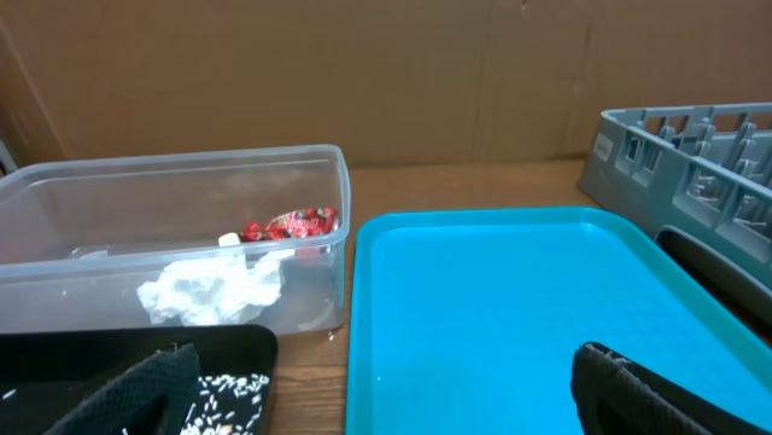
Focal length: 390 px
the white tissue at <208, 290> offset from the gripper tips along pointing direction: 15.7 cm.
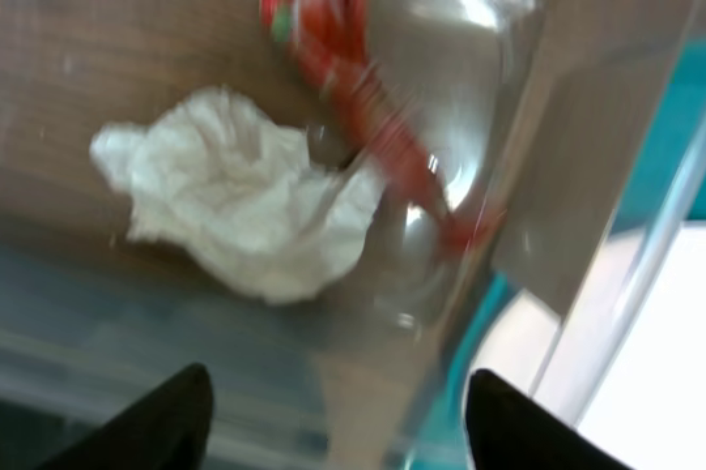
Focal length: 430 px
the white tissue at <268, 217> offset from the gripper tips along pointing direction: 8.1 cm.
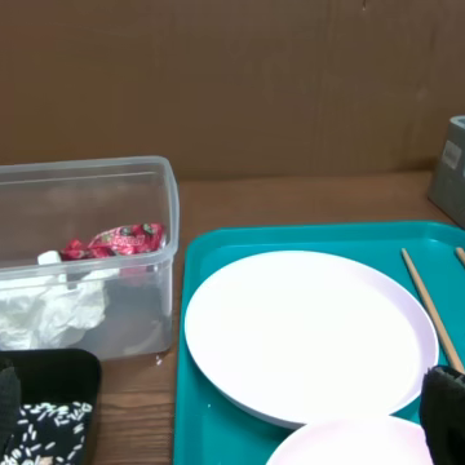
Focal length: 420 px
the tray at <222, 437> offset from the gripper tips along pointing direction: 11.0 cm.
